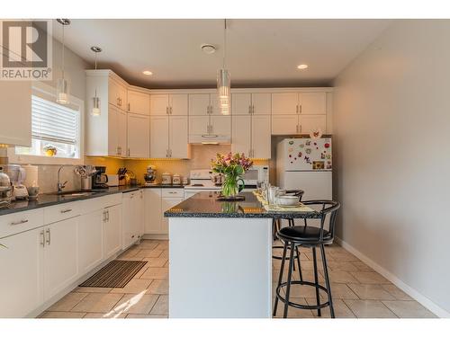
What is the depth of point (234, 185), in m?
2.350
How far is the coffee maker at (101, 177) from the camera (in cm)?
365.4
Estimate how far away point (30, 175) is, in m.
2.361
